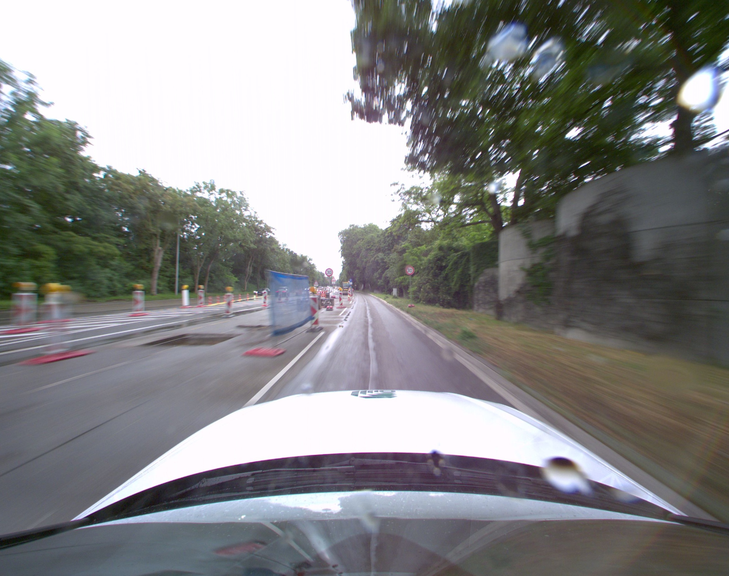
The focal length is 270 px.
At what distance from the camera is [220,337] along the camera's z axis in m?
9.26

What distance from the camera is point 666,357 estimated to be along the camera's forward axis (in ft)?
17.7

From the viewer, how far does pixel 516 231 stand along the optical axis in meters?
11.7

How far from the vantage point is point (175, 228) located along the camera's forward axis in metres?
31.6

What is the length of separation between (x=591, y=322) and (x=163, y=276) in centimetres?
4221

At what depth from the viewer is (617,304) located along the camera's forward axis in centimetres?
653

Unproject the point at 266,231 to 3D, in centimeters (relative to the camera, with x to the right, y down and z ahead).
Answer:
(-2094, -1100, 5519)

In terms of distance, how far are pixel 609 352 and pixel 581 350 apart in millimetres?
441

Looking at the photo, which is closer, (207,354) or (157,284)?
(207,354)

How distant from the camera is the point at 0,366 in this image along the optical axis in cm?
544

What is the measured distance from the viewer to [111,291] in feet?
91.0

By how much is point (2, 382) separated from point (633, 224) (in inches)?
498

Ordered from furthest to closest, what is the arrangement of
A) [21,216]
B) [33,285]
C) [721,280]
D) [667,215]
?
[33,285] > [21,216] > [667,215] > [721,280]

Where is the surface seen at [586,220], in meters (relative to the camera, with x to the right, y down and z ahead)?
(5.76, -1.73, 7.23)

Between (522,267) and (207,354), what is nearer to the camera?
(207,354)

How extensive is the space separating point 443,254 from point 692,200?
17.7 meters

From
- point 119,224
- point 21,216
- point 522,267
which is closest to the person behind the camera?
point 522,267

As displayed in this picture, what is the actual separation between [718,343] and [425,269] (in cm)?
1922

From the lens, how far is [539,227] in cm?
1081

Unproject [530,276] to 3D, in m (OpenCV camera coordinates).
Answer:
(6.51, -0.40, 11.03)

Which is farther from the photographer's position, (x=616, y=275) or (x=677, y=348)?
(x=616, y=275)

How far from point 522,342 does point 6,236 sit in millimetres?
32530

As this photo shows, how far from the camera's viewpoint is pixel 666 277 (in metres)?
5.78
